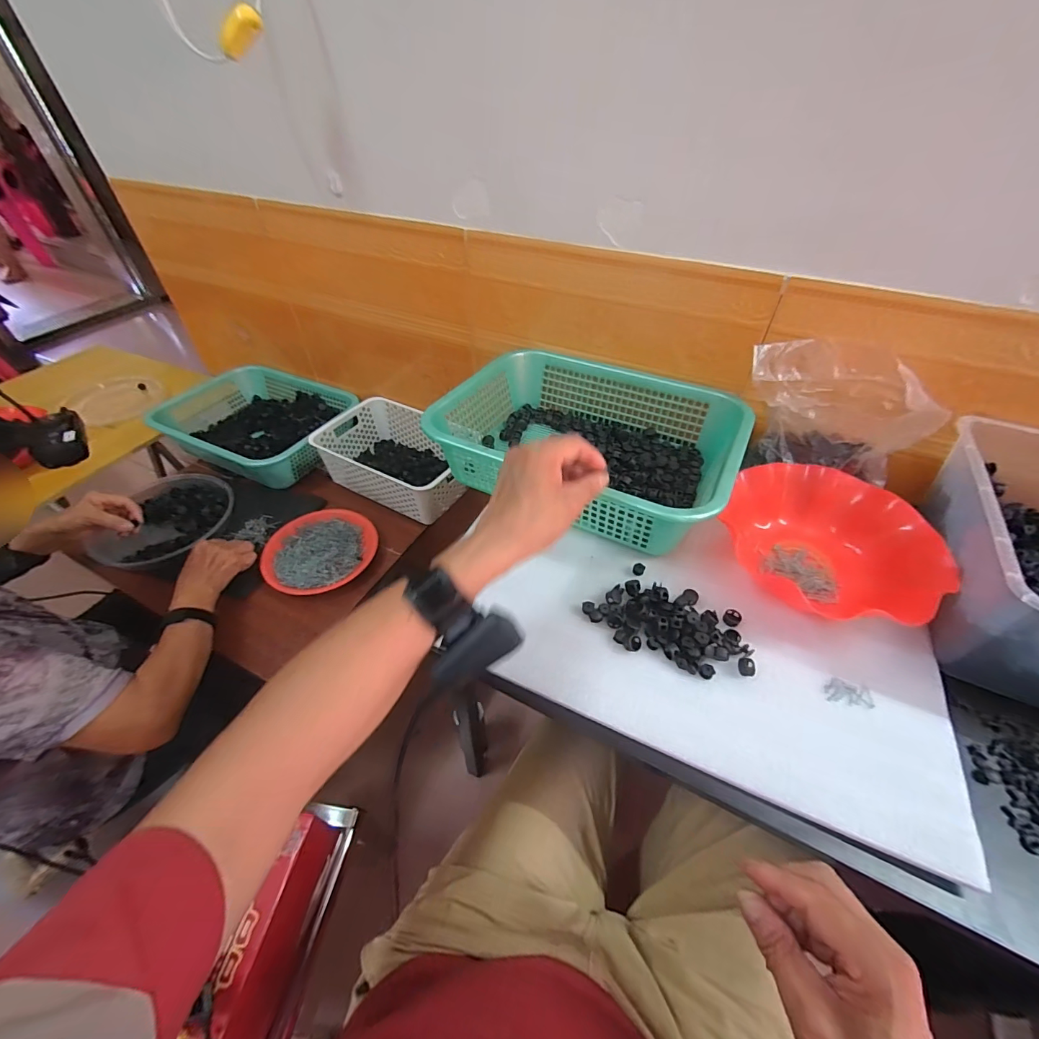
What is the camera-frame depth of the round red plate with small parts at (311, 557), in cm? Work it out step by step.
Edge pixels: (260, 572), (377, 533)
Real span across the view ≈ 22.5 cm
Span in the image = √((377 - 260)² + (572 - 533)²) = 123 px
Focal length ≈ 440 px
Depth = focal length × real span / span in the image = 440 × 22.5 / 123 = 80.5 cm
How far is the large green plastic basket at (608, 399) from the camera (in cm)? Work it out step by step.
Edge pixels: (426, 408), (720, 513)
Real span across the view ≈ 43.9 cm
Span in the image = √((720 - 426)² + (513 - 408)²) = 312 px
Depth = focal length × real span / span in the image = 440 × 43.9 / 312 = 61.9 cm
